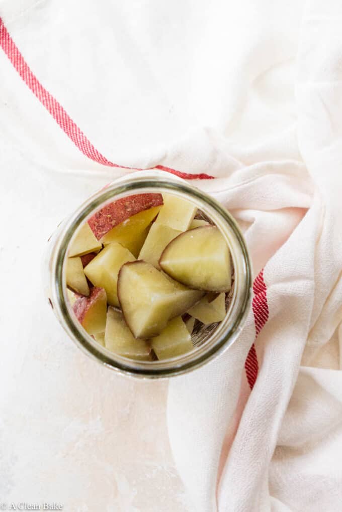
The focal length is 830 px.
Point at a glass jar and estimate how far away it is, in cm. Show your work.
Pixel: (205, 333)
Edge pixels: (69, 218), (236, 336)
Size in the image = √((236 − 69)² + (336 − 218)²) = 204 px
Physical size ≈ 8.6 cm
Distance = focal length × physical size ÷ size in the image = 830 × 8.6 ÷ 204 = 35.0 cm
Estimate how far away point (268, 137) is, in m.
0.436
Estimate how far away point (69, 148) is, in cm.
43.2
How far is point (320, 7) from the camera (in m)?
0.421
